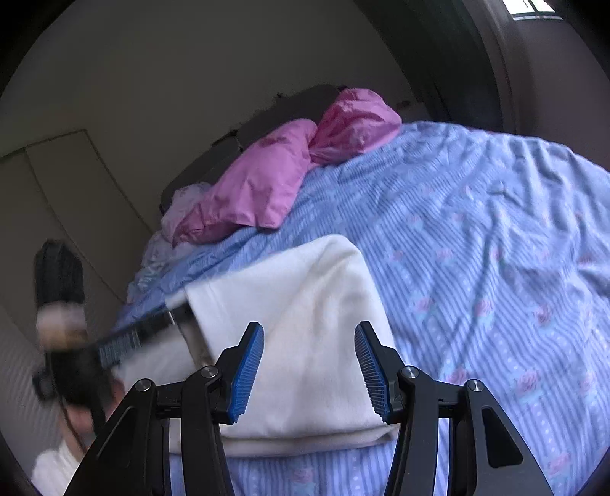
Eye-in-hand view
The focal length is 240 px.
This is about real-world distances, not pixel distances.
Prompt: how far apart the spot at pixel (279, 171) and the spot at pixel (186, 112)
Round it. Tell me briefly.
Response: Roughly 179 cm.

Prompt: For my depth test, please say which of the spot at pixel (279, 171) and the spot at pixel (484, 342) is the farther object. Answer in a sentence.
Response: The spot at pixel (279, 171) is further away.

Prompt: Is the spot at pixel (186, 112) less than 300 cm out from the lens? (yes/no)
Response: yes

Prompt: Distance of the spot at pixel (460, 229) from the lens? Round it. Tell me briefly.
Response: Somewhere near 25 cm.

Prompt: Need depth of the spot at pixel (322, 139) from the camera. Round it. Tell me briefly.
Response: Somewhere near 65 cm.

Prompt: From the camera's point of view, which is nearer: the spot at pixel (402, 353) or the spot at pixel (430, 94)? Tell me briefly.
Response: The spot at pixel (402, 353).

